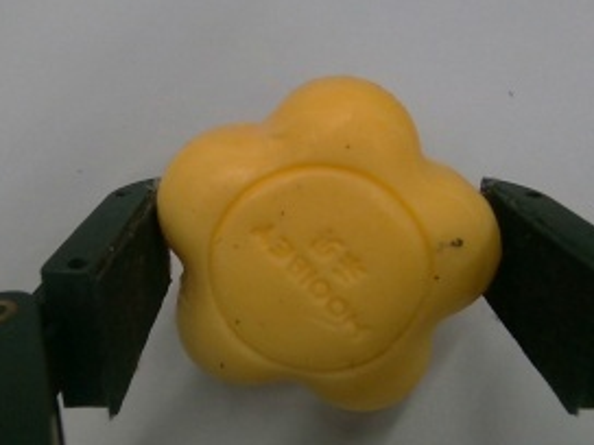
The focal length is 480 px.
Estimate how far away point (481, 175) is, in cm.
13.1
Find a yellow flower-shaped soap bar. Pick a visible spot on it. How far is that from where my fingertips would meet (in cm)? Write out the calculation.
Where the fingertips would meet: pixel (311, 214), depth ≈ 11.4 cm
Yellow flower-shaped soap bar: pixel (333, 234), depth ≈ 7.0 cm
Ahead = object depth − fingertip depth = 7.0 − 11.4 = -4.4 cm
Right of the fingertips ≈ 0.0 cm
Down from the fingertips ≈ 0.0 cm
Straight-line distance = √(ahead² + right² + down²) = √((-4.4)² + 0.0² + 0.0²) = 4.4 cm
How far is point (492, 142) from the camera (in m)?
0.14
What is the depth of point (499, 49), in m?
0.15
